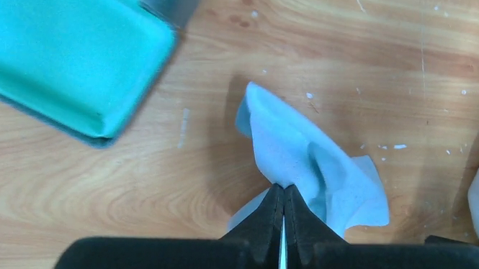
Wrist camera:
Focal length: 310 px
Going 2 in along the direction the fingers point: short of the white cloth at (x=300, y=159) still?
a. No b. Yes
a. No
